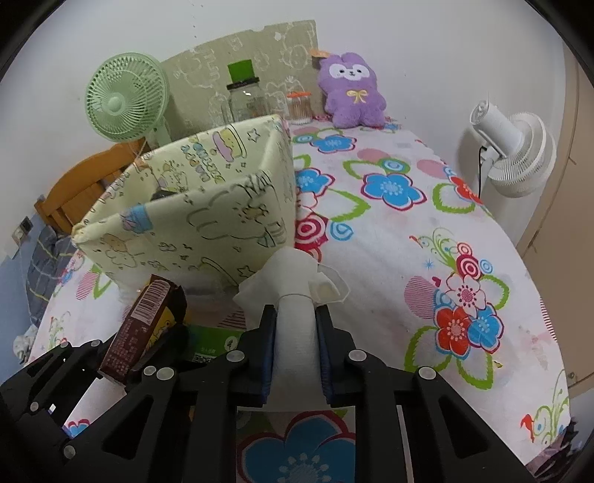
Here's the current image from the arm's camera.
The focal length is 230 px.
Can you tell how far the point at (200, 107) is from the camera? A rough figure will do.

around 51 centimetres

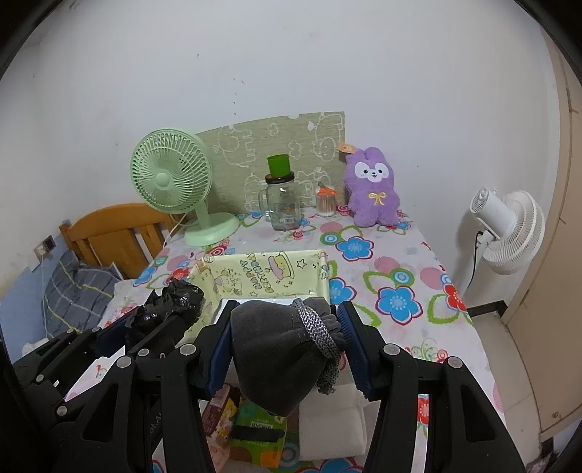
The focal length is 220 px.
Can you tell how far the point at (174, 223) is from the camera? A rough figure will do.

around 72 centimetres

